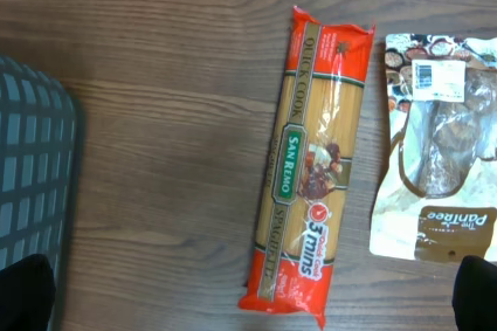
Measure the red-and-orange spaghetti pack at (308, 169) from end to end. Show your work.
True size: about 28.6 cm
Edge pixels: (282, 312), (335, 26)
Apparent size = sqrt((335 - 282)^2 + (312 - 26)^2) = 291 px
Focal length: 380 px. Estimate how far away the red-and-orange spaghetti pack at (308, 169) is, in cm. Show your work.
Depth = focal length * true size / apparent size = 380 * 28.6 / 291 = 37.3 cm
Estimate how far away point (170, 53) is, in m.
0.421
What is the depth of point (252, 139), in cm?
41.3
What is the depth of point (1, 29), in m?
0.441
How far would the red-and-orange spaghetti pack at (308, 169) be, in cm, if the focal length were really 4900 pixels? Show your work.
Depth = focal length * true size / apparent size = 4900 * 28.6 / 291 = 481.6 cm
